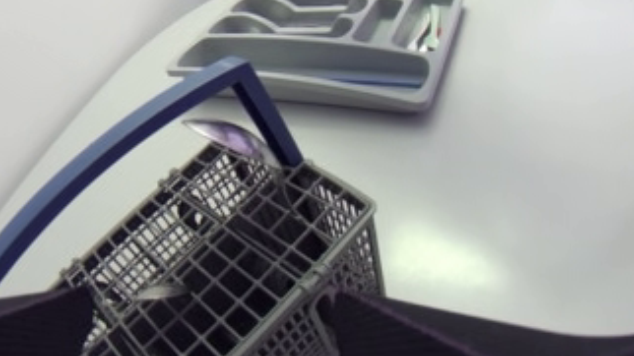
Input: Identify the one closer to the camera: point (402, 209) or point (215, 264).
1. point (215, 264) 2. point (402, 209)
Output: 1
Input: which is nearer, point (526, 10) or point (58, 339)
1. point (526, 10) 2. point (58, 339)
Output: 2
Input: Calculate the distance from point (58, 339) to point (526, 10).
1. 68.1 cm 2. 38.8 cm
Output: 1
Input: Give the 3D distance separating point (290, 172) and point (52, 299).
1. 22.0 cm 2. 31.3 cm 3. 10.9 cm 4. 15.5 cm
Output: 1
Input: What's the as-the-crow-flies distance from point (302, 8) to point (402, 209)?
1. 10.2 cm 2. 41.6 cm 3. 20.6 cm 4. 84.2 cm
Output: 2
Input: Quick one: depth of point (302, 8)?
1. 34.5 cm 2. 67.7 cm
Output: 2
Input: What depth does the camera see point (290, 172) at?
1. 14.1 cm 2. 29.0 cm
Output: 2
